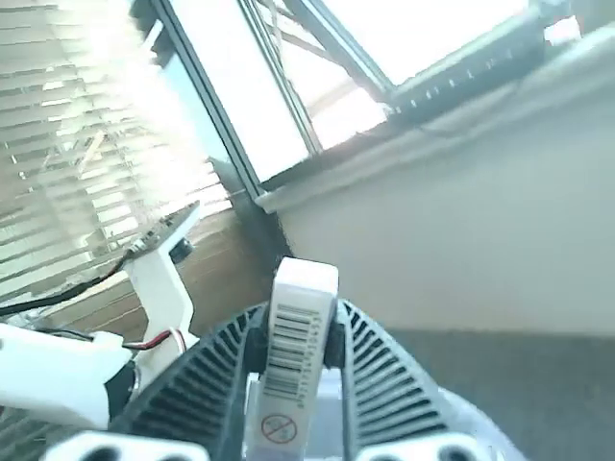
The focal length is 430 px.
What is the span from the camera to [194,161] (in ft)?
2.439

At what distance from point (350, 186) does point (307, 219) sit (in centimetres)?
12.1

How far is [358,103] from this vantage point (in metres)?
1.149

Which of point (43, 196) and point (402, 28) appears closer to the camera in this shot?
point (43, 196)

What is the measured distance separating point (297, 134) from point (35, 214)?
44.1cm

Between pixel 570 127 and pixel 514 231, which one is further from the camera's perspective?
pixel 514 231

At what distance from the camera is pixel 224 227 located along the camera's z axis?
2.463ft

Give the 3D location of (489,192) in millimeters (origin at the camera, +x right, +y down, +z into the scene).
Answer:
(184, -42, 470)

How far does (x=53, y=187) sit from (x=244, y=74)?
1.179 feet

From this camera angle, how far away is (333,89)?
1180mm

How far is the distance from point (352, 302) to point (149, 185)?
378 millimetres

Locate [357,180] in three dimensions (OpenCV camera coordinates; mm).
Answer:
(51, -67, 567)

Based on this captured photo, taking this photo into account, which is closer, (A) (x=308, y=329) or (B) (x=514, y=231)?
(A) (x=308, y=329)

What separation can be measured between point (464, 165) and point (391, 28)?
1.533 feet

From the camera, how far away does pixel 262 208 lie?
743 mm

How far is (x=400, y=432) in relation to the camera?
0.273 feet

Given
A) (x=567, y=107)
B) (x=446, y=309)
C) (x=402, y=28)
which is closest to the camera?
(x=567, y=107)

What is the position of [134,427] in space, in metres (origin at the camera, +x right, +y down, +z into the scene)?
(-0.033, 0.035, 0.078)

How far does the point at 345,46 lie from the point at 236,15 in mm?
224

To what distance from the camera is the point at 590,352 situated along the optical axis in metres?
0.433

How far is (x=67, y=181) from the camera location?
63.0 centimetres

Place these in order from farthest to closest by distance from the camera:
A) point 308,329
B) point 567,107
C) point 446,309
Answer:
point 446,309, point 567,107, point 308,329

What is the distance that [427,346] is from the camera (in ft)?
1.921
